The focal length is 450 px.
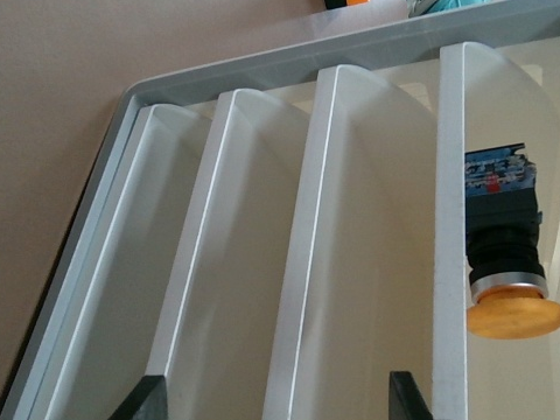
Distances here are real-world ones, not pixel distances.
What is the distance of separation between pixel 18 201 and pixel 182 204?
9.0 centimetres

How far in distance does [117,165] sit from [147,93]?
0.051 metres

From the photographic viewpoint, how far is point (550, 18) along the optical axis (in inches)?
7.98

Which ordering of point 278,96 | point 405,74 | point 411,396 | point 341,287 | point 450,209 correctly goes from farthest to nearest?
point 278,96 → point 405,74 → point 341,287 → point 450,209 → point 411,396

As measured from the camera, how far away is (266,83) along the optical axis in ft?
0.875

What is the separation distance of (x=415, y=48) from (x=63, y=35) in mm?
200

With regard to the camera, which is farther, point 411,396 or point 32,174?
point 32,174

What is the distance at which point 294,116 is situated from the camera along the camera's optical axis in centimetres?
25.8

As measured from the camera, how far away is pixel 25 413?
0.718 feet

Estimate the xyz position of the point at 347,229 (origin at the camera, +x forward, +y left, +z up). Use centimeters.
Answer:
(22.4, -3.4, -1.0)

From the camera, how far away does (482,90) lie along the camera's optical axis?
22.9 centimetres

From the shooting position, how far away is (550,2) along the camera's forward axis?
0.200 m

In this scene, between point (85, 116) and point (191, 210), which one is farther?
point (85, 116)

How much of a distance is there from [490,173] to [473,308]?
0.060 m

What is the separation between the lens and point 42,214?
0.829ft

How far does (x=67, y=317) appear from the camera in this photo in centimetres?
23.9

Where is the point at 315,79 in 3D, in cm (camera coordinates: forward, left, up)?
(25.7, -2.0, 7.4)

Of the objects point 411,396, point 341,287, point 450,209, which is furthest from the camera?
point 341,287

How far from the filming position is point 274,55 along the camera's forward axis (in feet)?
0.851

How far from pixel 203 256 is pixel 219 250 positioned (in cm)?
1.0

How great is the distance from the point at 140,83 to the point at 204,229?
0.129 metres

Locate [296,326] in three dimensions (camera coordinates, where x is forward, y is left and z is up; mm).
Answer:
(180, -7, -47)

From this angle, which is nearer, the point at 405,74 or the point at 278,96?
the point at 405,74
